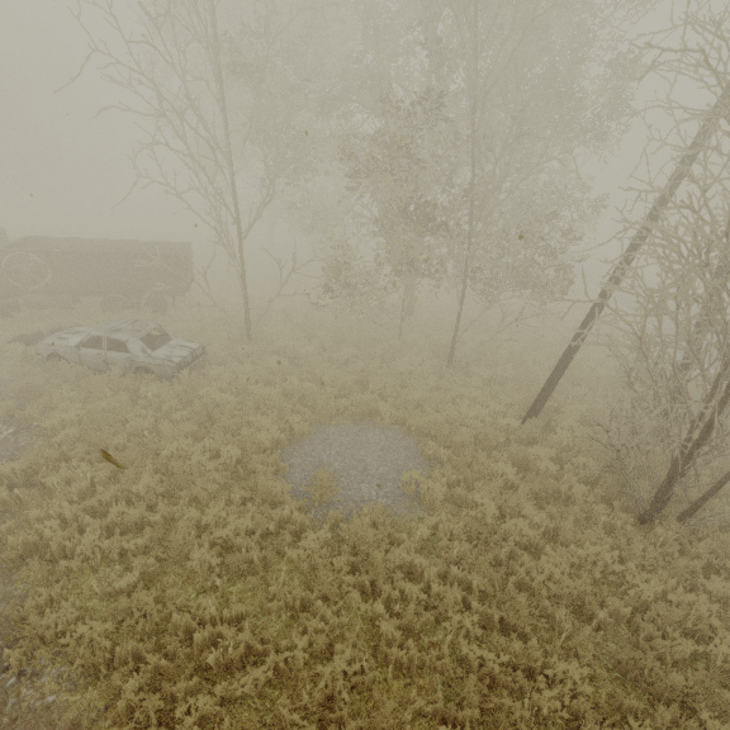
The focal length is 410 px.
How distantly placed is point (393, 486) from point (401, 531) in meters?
1.24

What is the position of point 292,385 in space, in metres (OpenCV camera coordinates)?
(-1.99, 0.60, 11.15)

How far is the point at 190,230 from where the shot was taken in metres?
34.5

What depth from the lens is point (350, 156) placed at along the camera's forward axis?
455 inches

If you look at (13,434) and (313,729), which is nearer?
(313,729)

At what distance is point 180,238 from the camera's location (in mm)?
30035

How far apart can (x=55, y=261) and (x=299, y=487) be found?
13.0 meters

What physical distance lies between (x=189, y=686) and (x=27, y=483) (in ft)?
18.4

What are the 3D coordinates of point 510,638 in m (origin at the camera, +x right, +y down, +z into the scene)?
(2.06, 3.88, 5.56)

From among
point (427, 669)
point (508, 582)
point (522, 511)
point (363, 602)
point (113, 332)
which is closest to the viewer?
point (427, 669)

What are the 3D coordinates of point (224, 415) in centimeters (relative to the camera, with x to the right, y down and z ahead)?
(-325, 118, 946)

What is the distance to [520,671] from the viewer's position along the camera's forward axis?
5052 mm

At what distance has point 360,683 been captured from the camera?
4.95 m

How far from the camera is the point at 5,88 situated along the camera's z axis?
30427 mm

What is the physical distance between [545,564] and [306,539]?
392 cm

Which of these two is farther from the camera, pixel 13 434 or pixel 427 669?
pixel 13 434

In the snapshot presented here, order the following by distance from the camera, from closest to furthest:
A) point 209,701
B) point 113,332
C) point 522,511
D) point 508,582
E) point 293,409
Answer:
point 209,701 → point 508,582 → point 522,511 → point 293,409 → point 113,332

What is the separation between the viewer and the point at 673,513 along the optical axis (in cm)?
796

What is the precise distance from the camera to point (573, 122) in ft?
48.1

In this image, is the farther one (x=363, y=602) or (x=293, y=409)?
(x=293, y=409)

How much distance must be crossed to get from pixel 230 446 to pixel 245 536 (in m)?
2.13

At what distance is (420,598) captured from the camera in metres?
5.89
